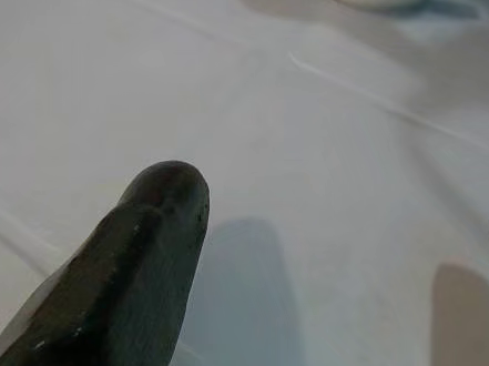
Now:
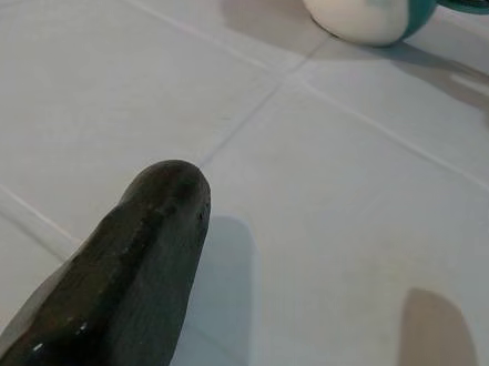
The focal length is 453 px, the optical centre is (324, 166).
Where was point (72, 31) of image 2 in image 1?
[66, 37]
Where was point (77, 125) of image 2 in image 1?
[60, 139]
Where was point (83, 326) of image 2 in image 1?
on the gripper
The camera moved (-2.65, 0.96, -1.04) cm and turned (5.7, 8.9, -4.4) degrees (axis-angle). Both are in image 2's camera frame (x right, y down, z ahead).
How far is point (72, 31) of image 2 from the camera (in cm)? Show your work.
Same point in image 1: (66, 37)
Lens distortion: small
With the camera's turn undone = (66, 37) rotated by (-5.7, -8.9, 4.4) degrees = (-18, 50)
Parallax in x = -18 - 72 = -90 px
Pixels from centre = -18 - 324 = -342 px
Depth = (focal length * move right - pixels from centre * move ahead) / parallax = (453 * (-2.65) - (-342) * (-1.04)) / (-90) = (-1200.45 - 355.68) / (-90) = -1556.13 / (-90) = 17.3 cm
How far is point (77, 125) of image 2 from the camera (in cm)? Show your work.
Same point in image 1: (60, 139)
Lens distortion: small
With the camera's turn undone = (60, 139) rotated by (-5.7, -8.9, 4.4) degrees = (-42, 158)
Parallax in x = -42 - 77 = -119 px
Pixels from centre = -42 - 324 = -366 px
Depth = (focal length * move right - pixels from centre * move ahead) / parallax = (453 * (-2.65) - (-366) * (-1.04)) / (-119) = (-1200.45 - 380.64) / (-119) = -1581.09 / (-119) = 13.3 cm
